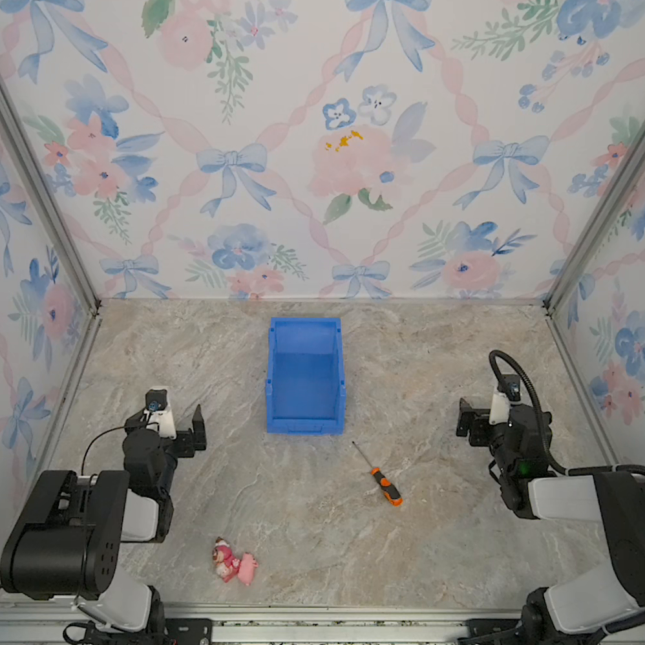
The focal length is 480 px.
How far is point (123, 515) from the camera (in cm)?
52.5
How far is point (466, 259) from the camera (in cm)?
116.7
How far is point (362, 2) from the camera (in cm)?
77.1
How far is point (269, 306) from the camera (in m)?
1.226
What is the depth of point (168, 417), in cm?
81.7
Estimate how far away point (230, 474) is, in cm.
93.7
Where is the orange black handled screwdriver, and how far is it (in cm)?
(382, 481), 91.6 cm
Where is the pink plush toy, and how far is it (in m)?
(230, 567), 0.799 m
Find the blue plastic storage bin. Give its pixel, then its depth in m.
(305, 390), 1.086 m
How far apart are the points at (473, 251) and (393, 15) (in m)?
0.542
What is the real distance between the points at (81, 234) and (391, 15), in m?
0.773
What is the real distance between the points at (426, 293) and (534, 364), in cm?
30.9
